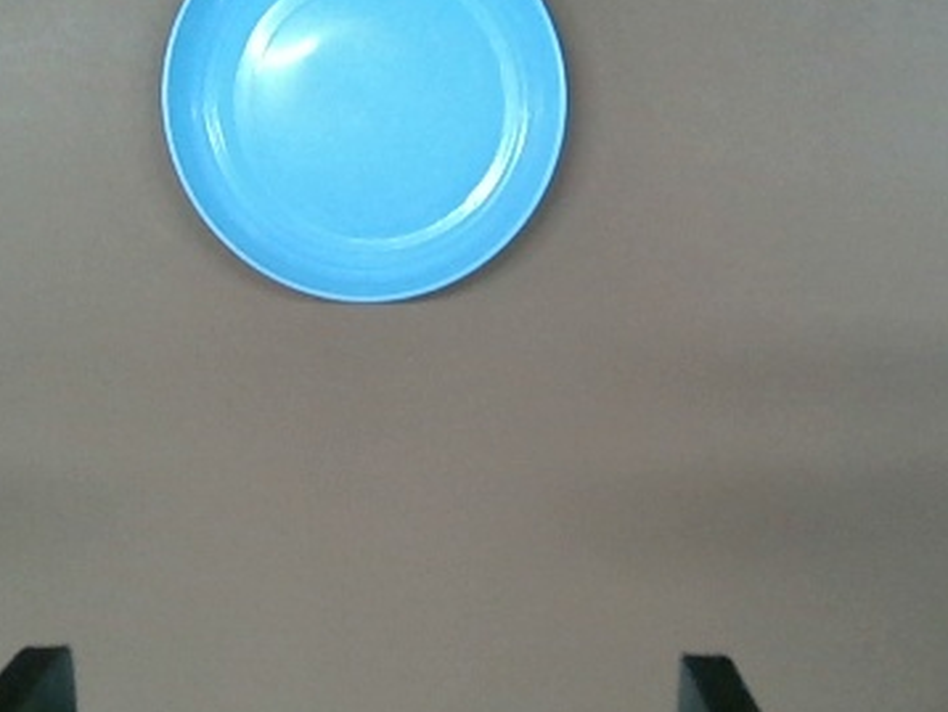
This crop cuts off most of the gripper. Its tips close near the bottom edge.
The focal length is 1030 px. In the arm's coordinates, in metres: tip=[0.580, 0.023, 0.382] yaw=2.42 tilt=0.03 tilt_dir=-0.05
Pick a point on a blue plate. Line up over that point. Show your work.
Blue plate: at (369, 96)
Spot straight below the gripper: (442, 322)
Error right in the picture ≈ -0.035 m
Error up in the picture ≈ 0.117 m
Picture right, in the arm's axes = (cos(yaw), sin(yaw)) = (cos(2.42), sin(2.42)) = (-0.751, 0.661)
Picture up, in the arm's axes = (-sin(yaw), cos(yaw)) = (-0.661, -0.751)
Move = error right × picture right + error up × picture up = -0.035 × (-0.751, 0.661) + 0.117 × (-0.661, -0.751) = (-0.051, -0.111) m
New position = tip + move = (0.580, 0.023) + (-0.051, -0.111) = (0.529, -0.088) m
Distance to move = √((-0.051)² + (-0.111)²) = 0.122 m
Lined up before the move (within 0.02 m)? 0.122 ≥ 0.02, so no
